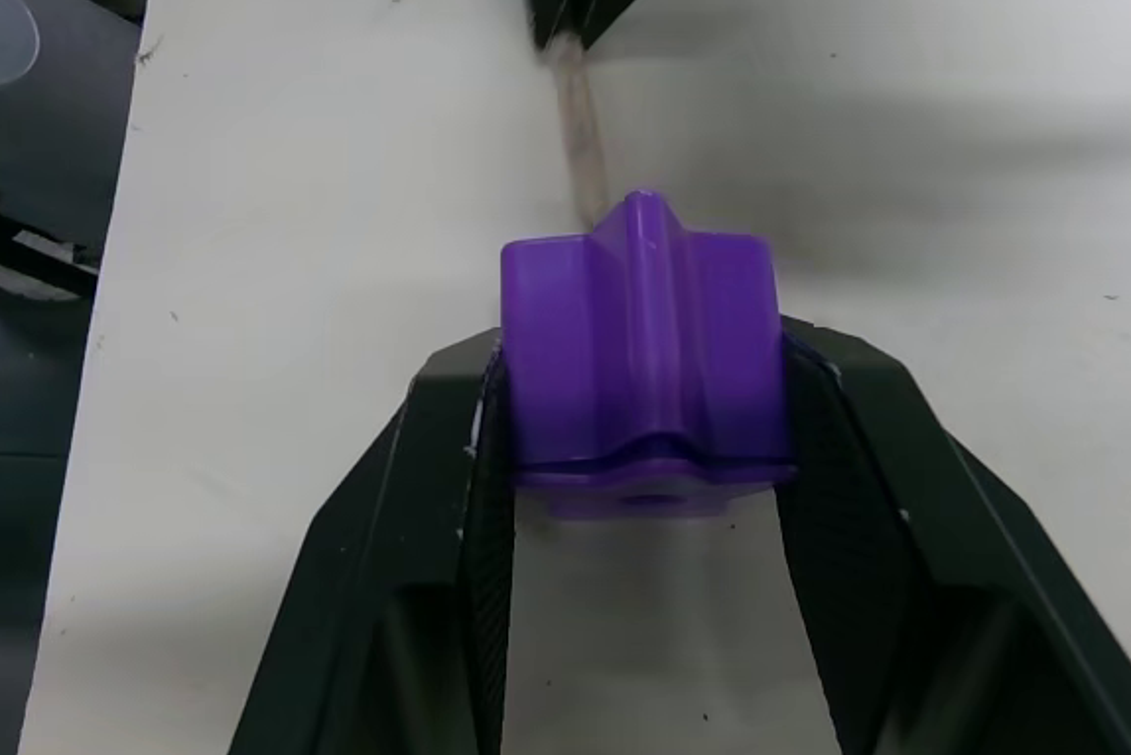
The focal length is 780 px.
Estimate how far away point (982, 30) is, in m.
0.138
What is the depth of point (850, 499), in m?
0.068
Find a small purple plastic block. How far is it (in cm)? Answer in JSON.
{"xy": [643, 324], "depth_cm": 7.8}
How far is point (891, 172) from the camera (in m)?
0.126
